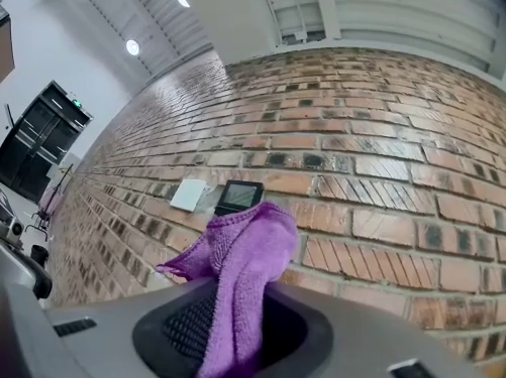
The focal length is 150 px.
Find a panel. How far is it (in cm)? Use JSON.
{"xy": [240, 196], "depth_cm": 31.6}
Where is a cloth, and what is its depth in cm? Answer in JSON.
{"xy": [240, 260], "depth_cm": 9.1}
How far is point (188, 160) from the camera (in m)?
0.49
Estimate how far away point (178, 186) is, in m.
0.44
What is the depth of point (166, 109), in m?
0.95
